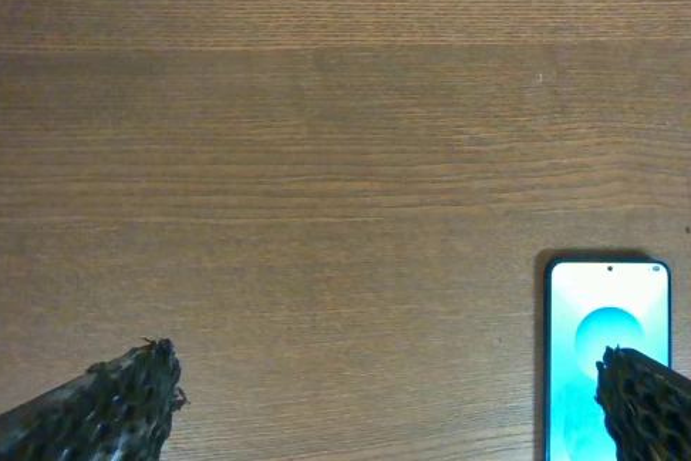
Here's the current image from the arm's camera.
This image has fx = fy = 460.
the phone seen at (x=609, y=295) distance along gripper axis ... 15.5 centimetres
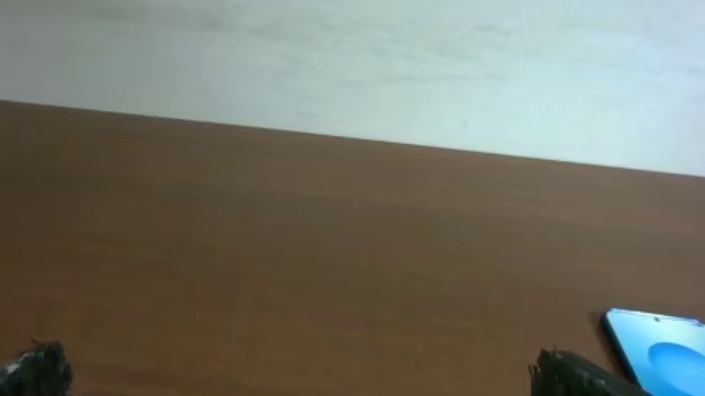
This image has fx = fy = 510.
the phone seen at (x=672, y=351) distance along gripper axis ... 18.8 centimetres
